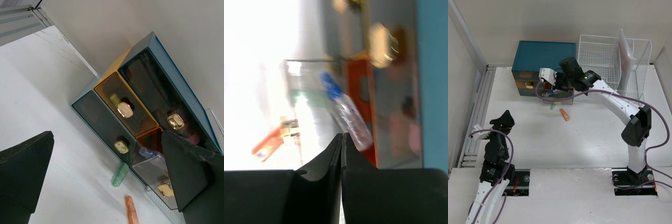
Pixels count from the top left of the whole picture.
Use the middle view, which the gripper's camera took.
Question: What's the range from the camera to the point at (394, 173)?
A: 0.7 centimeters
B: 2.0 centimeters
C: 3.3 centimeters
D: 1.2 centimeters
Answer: C

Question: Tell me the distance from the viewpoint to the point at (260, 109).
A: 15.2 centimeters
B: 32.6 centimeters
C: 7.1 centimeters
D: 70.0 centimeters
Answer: B

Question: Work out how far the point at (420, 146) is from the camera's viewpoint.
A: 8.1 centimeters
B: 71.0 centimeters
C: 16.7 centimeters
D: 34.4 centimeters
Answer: C

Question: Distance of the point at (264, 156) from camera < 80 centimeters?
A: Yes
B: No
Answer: A

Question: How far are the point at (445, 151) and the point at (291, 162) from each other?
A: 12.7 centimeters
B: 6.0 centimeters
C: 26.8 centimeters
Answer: C

